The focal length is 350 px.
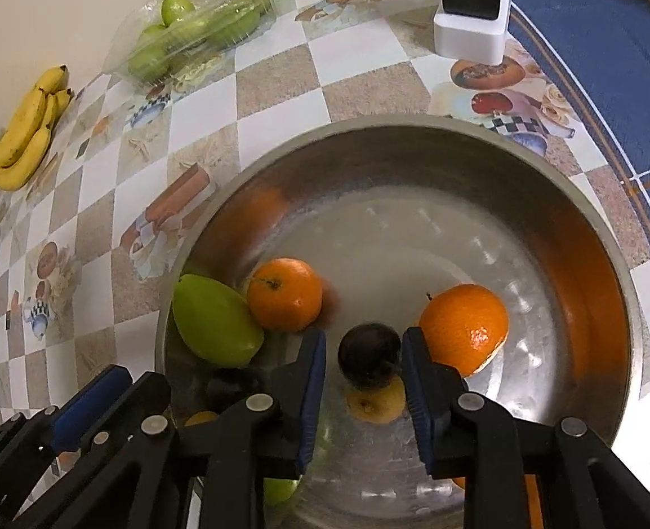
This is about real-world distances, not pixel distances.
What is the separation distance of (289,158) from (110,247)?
7.18 inches

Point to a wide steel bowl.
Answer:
[419,124]

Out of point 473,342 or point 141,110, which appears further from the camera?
point 141,110

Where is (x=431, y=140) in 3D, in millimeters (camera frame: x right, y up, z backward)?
(51, 61, -156)

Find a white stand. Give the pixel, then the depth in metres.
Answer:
[470,38], 0.173 metres

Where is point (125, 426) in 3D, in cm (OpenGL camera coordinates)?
(-7.7, -6.2, -10.5)

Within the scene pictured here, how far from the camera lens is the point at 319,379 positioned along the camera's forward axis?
0.098 m

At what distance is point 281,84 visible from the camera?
0.763 feet

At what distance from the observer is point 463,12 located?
0.165 m

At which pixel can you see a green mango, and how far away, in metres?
[217,320], 0.155 metres

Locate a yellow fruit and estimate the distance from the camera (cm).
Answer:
(375, 399), 13.7 cm

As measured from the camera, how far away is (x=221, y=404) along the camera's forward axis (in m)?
0.163

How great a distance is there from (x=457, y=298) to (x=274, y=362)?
10.3cm

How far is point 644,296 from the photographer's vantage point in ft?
0.402

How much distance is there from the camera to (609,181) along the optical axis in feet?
0.465

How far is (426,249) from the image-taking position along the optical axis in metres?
0.169

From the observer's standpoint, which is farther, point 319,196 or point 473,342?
point 319,196

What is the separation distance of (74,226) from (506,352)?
0.370m

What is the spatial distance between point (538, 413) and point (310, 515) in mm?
126

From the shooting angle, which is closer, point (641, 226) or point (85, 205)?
point (641, 226)

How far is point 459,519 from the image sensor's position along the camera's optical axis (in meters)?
0.126

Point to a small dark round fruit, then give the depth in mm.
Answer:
[369, 349], 118 mm
